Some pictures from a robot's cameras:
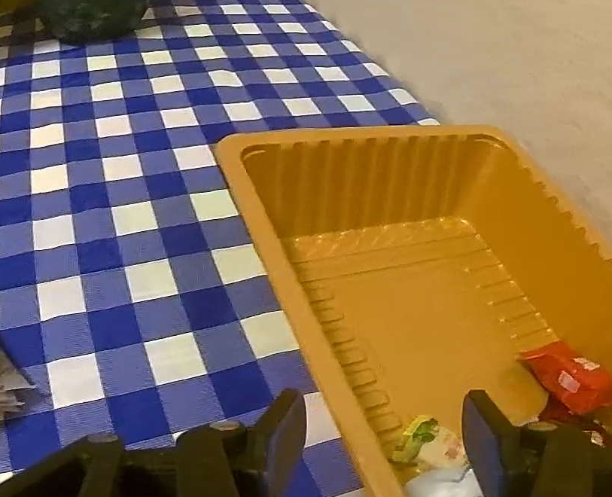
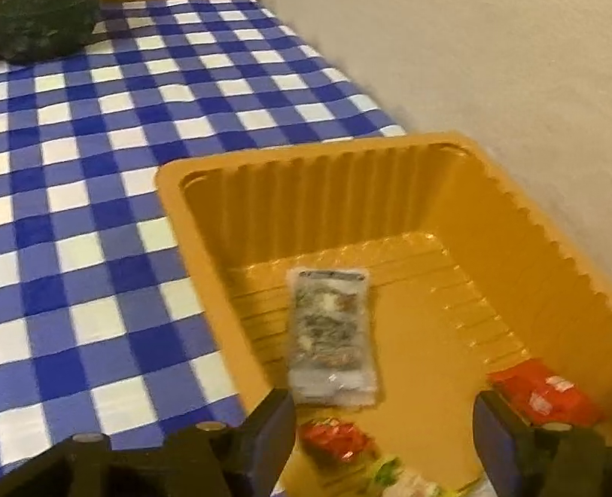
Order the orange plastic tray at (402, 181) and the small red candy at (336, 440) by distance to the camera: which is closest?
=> The small red candy
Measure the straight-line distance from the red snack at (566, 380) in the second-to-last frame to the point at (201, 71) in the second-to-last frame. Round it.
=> 41 centimetres
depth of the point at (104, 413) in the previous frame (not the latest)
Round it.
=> 26 centimetres
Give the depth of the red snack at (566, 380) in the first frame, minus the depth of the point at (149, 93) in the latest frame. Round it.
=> -19 centimetres
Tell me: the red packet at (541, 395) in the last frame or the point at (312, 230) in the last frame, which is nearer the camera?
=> The red packet at (541, 395) in the last frame
